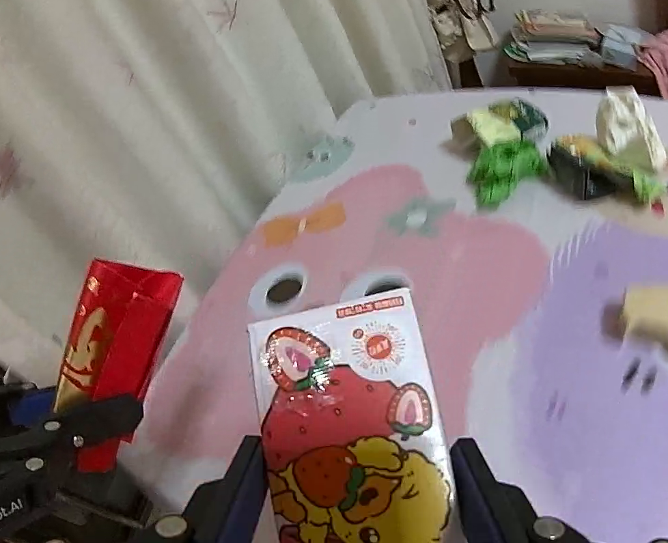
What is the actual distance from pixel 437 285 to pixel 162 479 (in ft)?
0.984

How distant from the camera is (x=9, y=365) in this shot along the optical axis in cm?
29.3

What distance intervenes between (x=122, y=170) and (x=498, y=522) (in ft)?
1.557

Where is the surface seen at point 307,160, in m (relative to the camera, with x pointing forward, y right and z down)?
(0.602, -0.039, -0.164)

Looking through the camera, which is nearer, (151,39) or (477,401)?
(477,401)

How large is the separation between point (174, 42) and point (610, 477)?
1.959 ft

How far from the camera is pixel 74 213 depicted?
1.144 ft

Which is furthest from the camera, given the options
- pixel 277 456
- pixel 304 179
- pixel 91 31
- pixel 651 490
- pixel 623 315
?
pixel 304 179

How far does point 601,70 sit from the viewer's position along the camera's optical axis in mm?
886

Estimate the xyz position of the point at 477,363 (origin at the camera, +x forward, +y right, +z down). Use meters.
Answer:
(0.283, 0.104, 0.065)

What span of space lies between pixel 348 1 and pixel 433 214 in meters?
0.550

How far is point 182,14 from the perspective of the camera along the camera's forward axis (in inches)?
16.29

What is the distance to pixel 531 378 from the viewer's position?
25.8cm

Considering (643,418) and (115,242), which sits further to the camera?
(115,242)

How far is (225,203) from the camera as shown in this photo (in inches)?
22.20

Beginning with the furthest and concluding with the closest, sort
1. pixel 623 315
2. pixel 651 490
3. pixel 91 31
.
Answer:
pixel 91 31 > pixel 623 315 > pixel 651 490

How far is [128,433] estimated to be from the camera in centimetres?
16.3

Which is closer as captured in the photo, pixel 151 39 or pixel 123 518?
pixel 151 39

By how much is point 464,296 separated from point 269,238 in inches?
10.10

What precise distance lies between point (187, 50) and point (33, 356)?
15.15 inches

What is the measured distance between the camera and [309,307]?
0.390m

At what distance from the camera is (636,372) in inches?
8.89

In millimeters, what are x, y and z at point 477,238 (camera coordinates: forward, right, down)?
(368, 131, -33)
